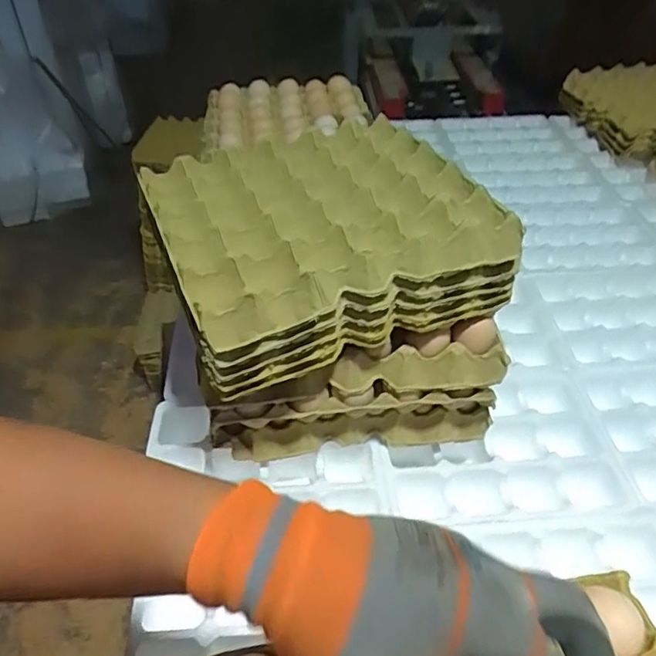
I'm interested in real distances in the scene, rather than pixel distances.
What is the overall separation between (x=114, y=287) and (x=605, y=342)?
1.648 meters

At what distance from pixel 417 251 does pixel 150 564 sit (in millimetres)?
319

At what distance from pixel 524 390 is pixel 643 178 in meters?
0.591

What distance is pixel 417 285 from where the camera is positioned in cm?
48.2

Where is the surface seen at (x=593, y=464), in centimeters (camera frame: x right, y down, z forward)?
(27.3, 14.0, 58.8)

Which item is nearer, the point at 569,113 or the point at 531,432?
the point at 531,432

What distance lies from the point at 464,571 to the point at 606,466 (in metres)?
0.444

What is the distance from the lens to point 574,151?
1.078 m

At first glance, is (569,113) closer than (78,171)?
Yes

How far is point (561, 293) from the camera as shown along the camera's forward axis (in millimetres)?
786

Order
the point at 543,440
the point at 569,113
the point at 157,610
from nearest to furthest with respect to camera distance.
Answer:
the point at 157,610
the point at 543,440
the point at 569,113

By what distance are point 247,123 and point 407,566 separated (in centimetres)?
75.2

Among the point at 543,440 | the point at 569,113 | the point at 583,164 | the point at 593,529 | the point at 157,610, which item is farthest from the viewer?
the point at 569,113

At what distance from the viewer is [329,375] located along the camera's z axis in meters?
0.530

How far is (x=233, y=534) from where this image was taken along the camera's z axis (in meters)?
0.214

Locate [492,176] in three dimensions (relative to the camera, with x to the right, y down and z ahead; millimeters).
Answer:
(290, -268, 1010)

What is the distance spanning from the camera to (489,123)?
116.4 cm

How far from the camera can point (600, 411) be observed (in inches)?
25.34

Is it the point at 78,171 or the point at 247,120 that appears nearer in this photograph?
the point at 247,120

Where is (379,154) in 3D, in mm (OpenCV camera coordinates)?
(52, -177, 585)

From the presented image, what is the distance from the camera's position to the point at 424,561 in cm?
21.6

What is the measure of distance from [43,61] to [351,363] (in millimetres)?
2372

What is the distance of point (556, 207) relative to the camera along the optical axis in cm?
95.2
